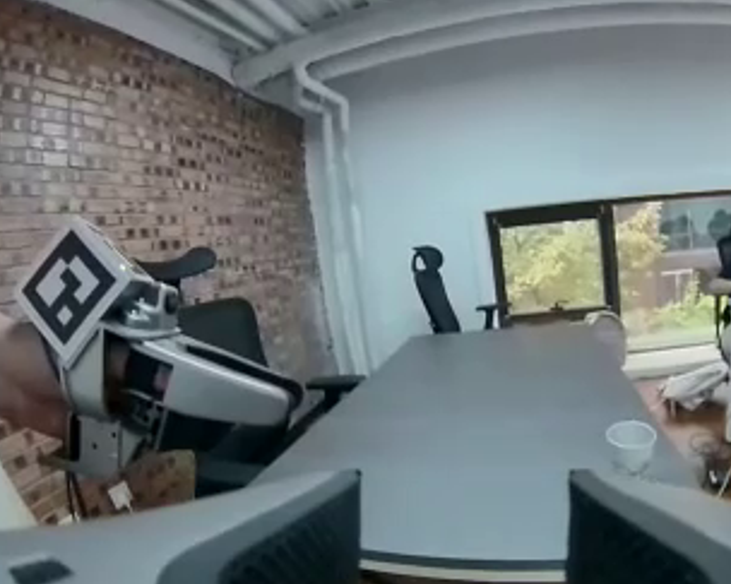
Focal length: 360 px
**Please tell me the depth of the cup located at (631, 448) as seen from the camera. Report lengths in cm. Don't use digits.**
Forty centimetres.

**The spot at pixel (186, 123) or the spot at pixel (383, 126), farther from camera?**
The spot at pixel (383, 126).

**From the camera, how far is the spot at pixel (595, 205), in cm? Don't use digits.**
Two hundred twenty-seven centimetres.

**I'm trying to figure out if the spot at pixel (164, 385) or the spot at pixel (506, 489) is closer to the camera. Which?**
The spot at pixel (164, 385).

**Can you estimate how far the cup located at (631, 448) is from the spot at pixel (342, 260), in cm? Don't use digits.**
Two hundred forty centimetres.

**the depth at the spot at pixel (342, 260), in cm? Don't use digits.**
Two hundred sixty-nine centimetres.

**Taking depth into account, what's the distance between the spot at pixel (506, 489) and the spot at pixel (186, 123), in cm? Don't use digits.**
Two hundred twenty-one centimetres.

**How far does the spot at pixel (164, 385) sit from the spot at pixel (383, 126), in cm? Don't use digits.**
Two hundred seventy-six centimetres.

